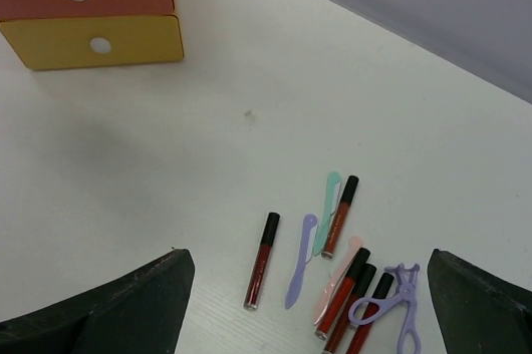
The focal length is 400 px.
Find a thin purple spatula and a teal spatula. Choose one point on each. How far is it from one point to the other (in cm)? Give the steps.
Thin purple spatula: pixel (299, 270), depth ≈ 41.0 cm
Teal spatula: pixel (331, 197), depth ≈ 45.2 cm
Gap across the image ≈ 8.4 cm
Depth gap = 45.2 - 41.0 = 4.2 cm
Total distance = sqrt(gap across the image^2 + depth gap^2) = sqrt(8.4^2 + 4.2^2) = 9.4 cm
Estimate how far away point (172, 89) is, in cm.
48.9
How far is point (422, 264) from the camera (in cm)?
43.3
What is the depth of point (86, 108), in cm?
46.0
